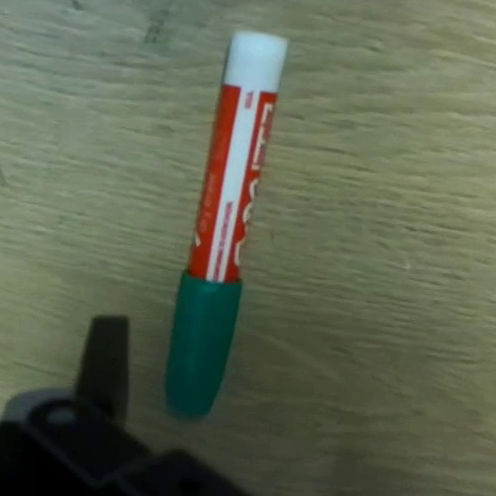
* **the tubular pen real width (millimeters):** 17
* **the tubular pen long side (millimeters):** 133
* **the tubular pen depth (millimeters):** 252
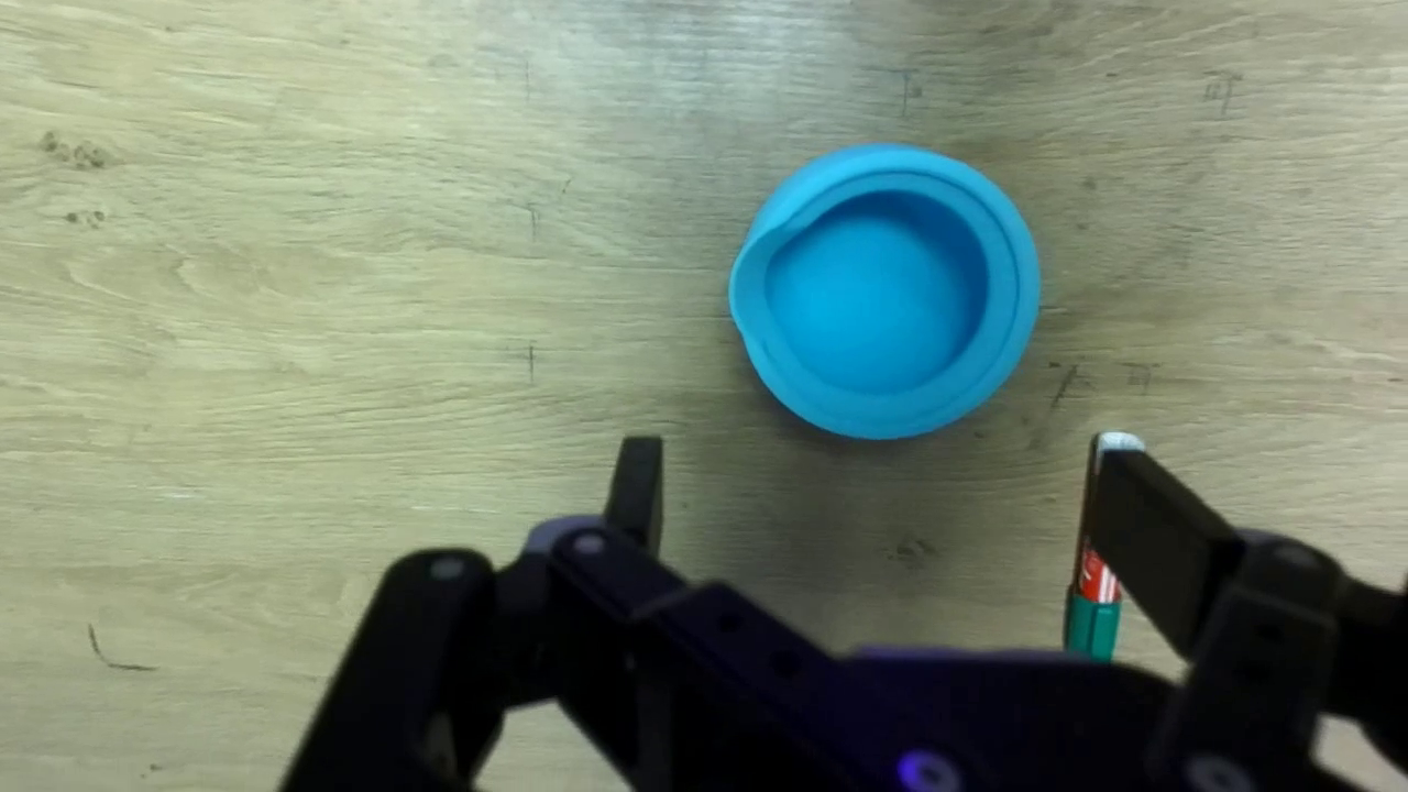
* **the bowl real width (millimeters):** 102
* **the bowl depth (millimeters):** 304
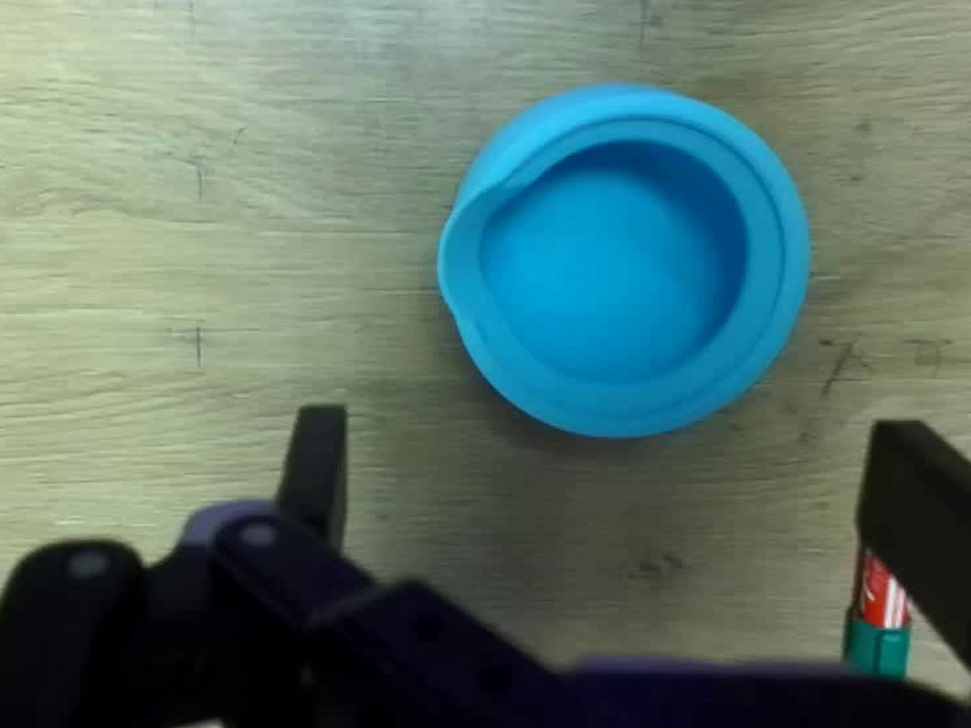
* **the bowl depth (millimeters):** 305
